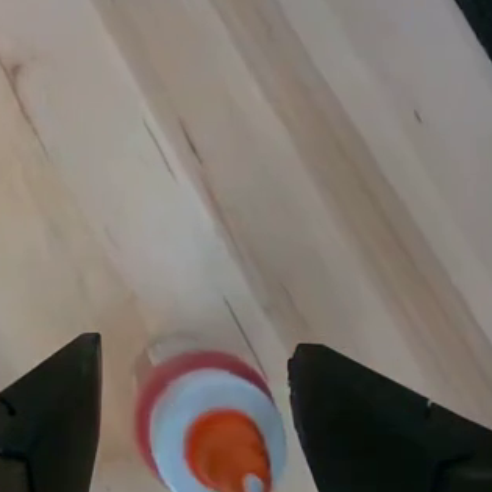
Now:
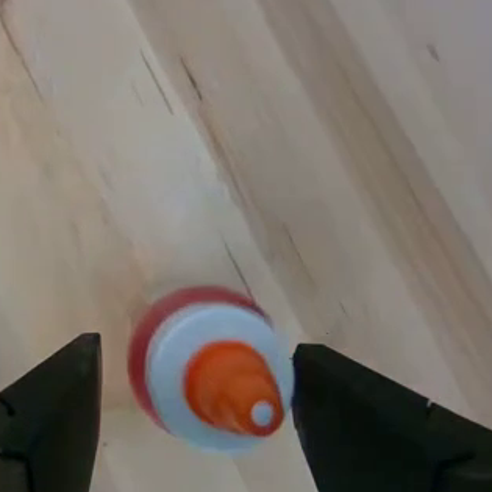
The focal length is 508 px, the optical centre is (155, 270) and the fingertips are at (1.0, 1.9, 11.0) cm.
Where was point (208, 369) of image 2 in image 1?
[208, 436]
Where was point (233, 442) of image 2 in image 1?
out of view
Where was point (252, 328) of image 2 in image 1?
[250, 398]
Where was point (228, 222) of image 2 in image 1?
[226, 278]
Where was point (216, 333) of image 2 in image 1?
[216, 401]
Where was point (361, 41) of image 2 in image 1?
[349, 103]
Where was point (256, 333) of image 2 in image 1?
[254, 403]
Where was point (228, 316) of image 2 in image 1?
[228, 385]
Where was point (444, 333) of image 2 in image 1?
[438, 380]
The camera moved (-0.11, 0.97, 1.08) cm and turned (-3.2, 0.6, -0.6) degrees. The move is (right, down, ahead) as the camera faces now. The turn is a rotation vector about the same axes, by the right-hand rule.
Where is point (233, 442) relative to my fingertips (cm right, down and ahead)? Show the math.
In image 1: out of view, so can't triangulate
Estimated depth ≈ 9.2 cm
Right of the camera = (x - centre x) * depth / focal length = (233 - 155) * 9.2 / 508 = 1.4 cm
Down from the camera = (y - centre y) * depth / focal length = (442 - 270) * 9.2 / 508 = 3.1 cm
Offset = (right, down, depth) - fingertips = (1.4, 3.1, 9.2) - (1.0, 1.9, 11.0) = (0.4, 1.2, -1.8) cm
Would closing now pinch that exact spot? yes
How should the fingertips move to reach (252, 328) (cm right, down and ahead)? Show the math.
In image 1: (250, 398)
Lens distortion: small
Without the rotation = (250, 398) rotated by (3.2, -0.6, 0.6) degrees = (242, 369)
Parallax in y = 369 - 328 = 41 px
Pixels from centre = 369 - 270 = 99 px
Depth = (focal length * move down - pixels from centre * move ahead) / parallax = (508 * 0.97 - 99 * 1.08) / 41 = (492.76 - 106.92) / 41 = 385.84 / 41 = 9.4 cm
Right of the camera = (x - centre x) * depth / focal length = (252 - 155) * 9.4 / 508 = 1.8 cm
Down from the camera = (y - centre y) * depth / focal length = (328 - 270) * 9.4 / 508 = 1.1 cm
Offset = (right, down, depth) - fingertips = (1.8, 1.1, 9.4) - (1.0, 1.9, 11.0) = (0.8, -0.8, -1.6) cm
Would closing now pinch that exact spot? maybe
